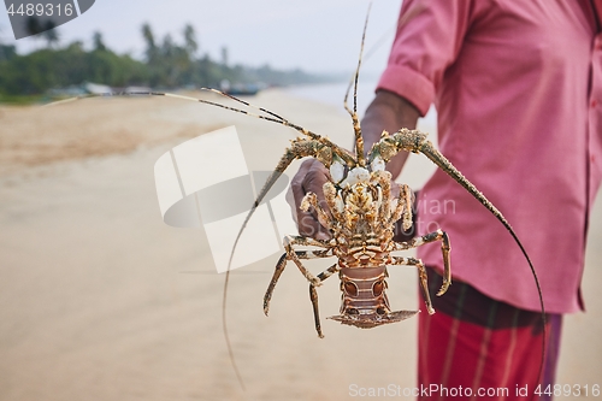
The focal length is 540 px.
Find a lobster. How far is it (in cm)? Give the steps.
Pixel: (354, 217)
Edges: (72, 98), (542, 369)
Size in pixels = √((542 - 72)² + (369 - 98)²) = 543 px
Real size ≈ 62.0 cm
Depth = focal length · real size / size in pixels = 540 · 62.0 / 543 = 61.7 cm
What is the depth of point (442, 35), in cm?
73.5
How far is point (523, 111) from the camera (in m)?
0.733
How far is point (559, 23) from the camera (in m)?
0.709
